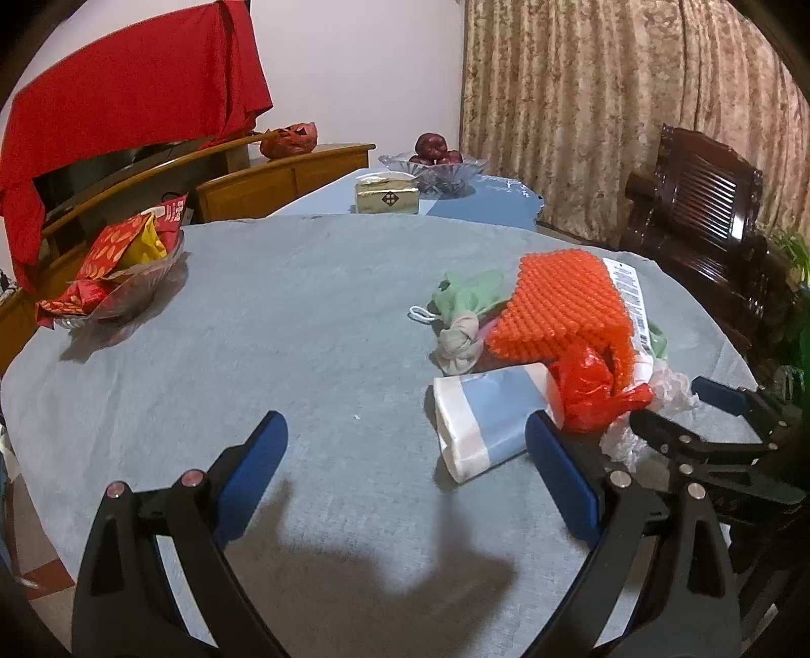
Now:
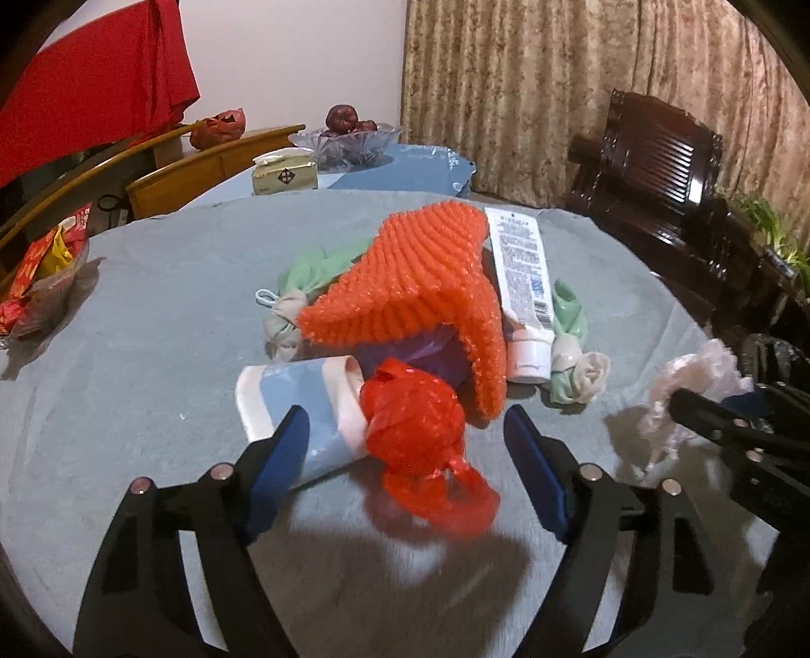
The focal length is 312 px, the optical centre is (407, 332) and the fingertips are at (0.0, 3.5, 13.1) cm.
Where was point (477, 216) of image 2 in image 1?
[602, 265]
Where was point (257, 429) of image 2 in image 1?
[459, 426]
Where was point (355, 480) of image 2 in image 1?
[528, 463]
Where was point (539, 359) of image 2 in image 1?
[646, 376]
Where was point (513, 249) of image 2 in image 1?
[624, 293]
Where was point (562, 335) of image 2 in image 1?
[656, 360]
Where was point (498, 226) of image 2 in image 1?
[614, 274]
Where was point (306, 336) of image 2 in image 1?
[490, 351]
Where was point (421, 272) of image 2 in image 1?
[590, 309]
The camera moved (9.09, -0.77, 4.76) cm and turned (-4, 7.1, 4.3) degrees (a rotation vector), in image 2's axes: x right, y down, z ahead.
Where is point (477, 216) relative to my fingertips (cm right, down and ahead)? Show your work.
Match in image 1: (602, 265)
Lens distortion: too large to triangulate
Depth ~ 20.6 cm
Right of the camera ~ 4.9 cm
Down from the camera ~ -8.2 cm
From the fingertips = (right, down, depth) - fingertips = (4.9, -8.2, 20.6) - (0.0, 3.5, 13.1) = (4.9, -11.7, 7.5) cm
Between the fingers? no
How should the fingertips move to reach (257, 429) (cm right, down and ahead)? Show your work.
Match in image 1: (459, 426)
Lens distortion: too large to triangulate
Depth ~ 14.6 cm
Right of the camera ~ -7.9 cm
Down from the camera ~ 5.2 cm
From the fingertips = (right, down, depth) - fingertips = (-7.9, 5.2, 14.6) - (0.0, 3.5, 13.1) = (-7.9, 1.7, 1.5) cm
Between the fingers? no
